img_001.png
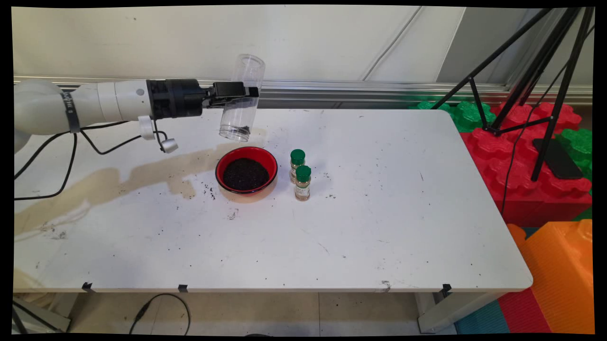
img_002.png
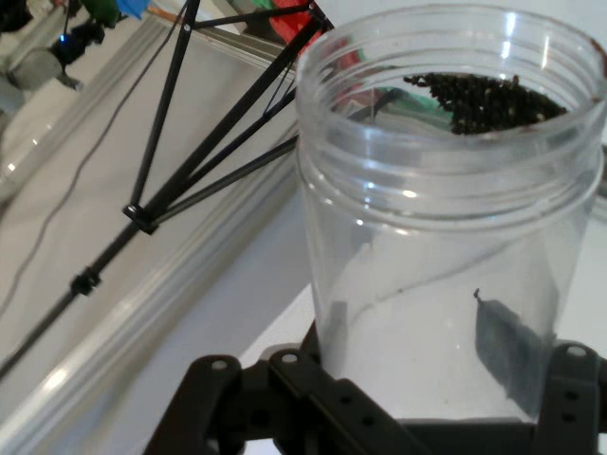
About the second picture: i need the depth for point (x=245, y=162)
Point (x=245, y=162) has a depth from the camera of 1.3 m.
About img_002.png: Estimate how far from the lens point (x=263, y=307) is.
The range from the camera to point (x=263, y=307) is 1.0 m.
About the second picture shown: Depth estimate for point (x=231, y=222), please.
From where the picture was taken, point (x=231, y=222) is about 1.2 m away.
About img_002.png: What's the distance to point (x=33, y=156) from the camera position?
The distance between the lens and point (x=33, y=156) is 2.9 m.
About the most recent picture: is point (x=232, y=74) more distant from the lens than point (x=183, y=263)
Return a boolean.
True
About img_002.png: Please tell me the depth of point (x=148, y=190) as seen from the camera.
Looking through the camera, point (x=148, y=190) is about 1.7 m away.
